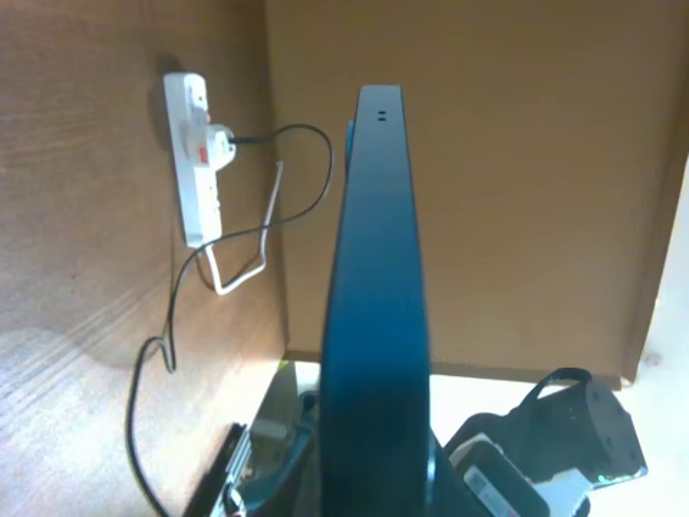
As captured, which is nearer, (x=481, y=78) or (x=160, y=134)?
(x=160, y=134)

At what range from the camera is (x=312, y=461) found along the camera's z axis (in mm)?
81

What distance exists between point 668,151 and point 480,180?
0.346 metres

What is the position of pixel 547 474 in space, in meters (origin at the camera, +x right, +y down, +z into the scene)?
(0.120, 0.128, 0.265)

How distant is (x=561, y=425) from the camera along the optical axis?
26.7cm

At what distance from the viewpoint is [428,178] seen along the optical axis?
904mm

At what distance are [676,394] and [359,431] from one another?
3246 mm

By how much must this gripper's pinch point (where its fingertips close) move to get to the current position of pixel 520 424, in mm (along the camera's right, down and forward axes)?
(109, 75, 202)

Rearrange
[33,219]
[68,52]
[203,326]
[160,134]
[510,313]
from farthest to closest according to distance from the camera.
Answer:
[510,313]
[203,326]
[160,134]
[68,52]
[33,219]

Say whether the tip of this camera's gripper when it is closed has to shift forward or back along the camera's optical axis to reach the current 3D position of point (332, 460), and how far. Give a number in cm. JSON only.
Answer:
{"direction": "back", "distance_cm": 2.8}

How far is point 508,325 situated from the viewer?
98.3 centimetres

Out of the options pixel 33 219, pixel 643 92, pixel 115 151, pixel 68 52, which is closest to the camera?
pixel 33 219

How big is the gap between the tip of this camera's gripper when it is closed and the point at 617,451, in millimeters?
226

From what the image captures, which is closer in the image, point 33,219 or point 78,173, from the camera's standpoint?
point 33,219

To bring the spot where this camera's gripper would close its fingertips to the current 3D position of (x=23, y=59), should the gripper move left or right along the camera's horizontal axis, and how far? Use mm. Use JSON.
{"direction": "left", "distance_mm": 237}

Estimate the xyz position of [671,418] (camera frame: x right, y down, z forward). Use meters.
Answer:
(1.950, 0.958, 2.602)

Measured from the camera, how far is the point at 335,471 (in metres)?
0.067

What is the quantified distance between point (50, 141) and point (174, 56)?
0.228 m

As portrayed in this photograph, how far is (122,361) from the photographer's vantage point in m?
0.478

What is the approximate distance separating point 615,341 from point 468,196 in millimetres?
454

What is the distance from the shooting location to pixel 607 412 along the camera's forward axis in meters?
0.261

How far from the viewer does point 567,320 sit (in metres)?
0.953

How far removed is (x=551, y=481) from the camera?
261mm

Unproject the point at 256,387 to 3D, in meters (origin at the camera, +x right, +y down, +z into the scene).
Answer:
(-0.162, 0.238, 0.880)

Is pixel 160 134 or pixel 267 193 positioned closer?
pixel 160 134

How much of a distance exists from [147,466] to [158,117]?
0.384 meters

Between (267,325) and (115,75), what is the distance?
1.883 ft
